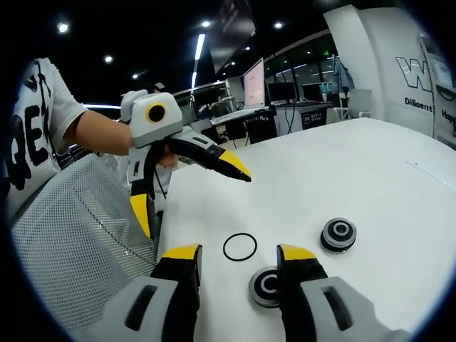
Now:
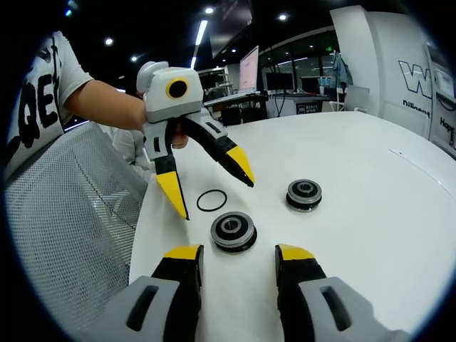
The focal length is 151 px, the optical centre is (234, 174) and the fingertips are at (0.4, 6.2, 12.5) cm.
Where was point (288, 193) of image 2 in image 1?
[323, 234]
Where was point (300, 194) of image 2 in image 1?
[336, 237]
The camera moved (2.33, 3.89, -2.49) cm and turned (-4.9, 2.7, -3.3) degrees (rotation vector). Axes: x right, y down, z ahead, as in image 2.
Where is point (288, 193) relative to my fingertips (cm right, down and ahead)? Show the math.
Same point in image 1: (323, 234)
Lens distortion: too large to triangulate
Depth by eye: about 16.6 cm
Right of the camera: about 6.2 cm
Down from the camera: about 2.2 cm
From the fingertips = (right, down, depth) - fingertips = (6.2, 2.2, 16.6) - (0.4, 6.2, 12.5) = (5.8, -4.0, 4.1) cm
Would the fingertips close on that exact spot? no
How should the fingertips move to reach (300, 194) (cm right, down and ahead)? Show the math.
Same point in image 1: (336, 237)
Lens distortion: too large to triangulate
Depth by eye: about 15.7 cm
Right of the camera: about 7.3 cm
Down from the camera: about 2.2 cm
From the fingertips = (right, down, depth) - fingertips = (7.3, 2.2, 15.7) - (0.4, 6.2, 12.5) = (6.9, -4.0, 3.2) cm
Would the fingertips close on that exact spot? no
